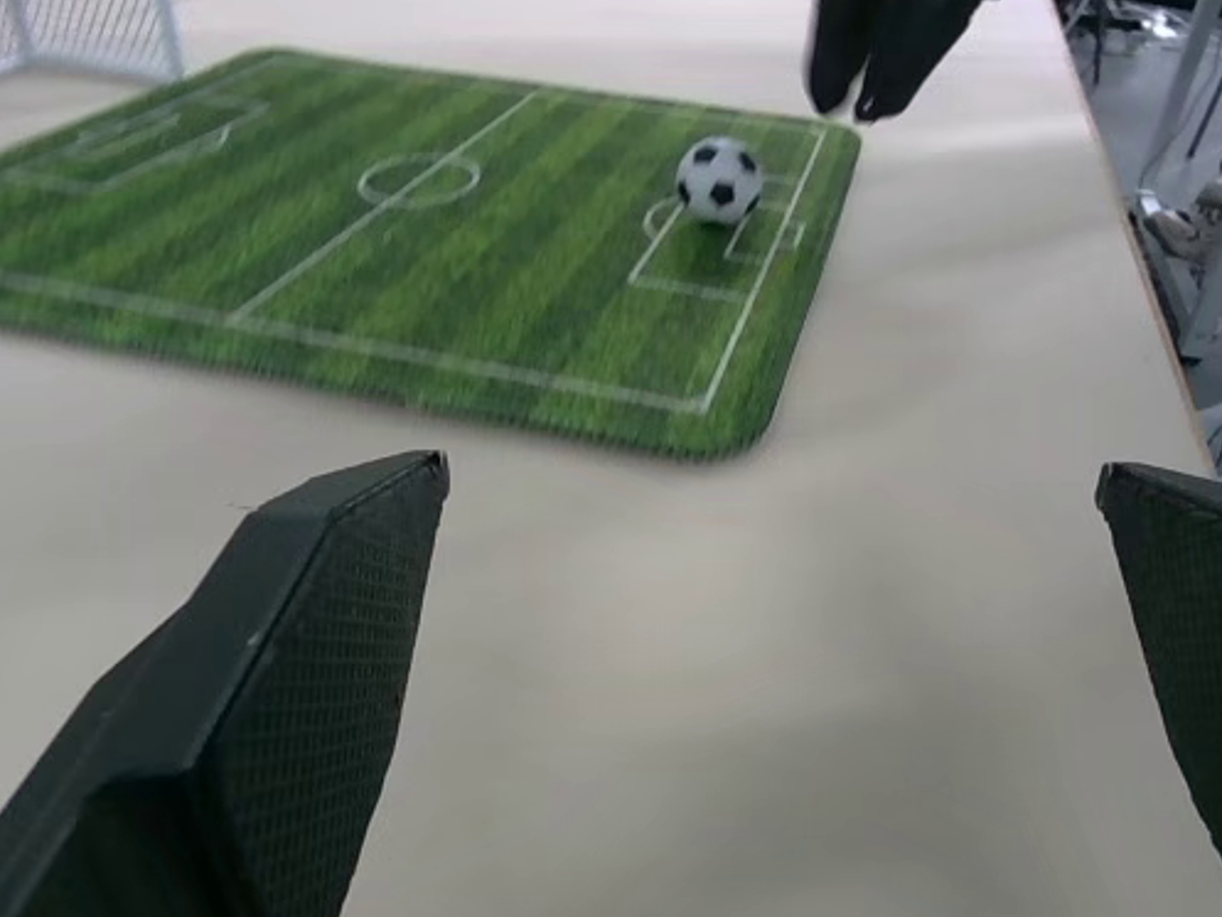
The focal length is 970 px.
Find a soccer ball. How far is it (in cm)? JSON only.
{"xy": [719, 170], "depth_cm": 24.4}
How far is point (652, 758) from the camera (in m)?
0.12
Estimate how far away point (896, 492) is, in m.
0.17
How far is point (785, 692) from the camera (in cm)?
13.5
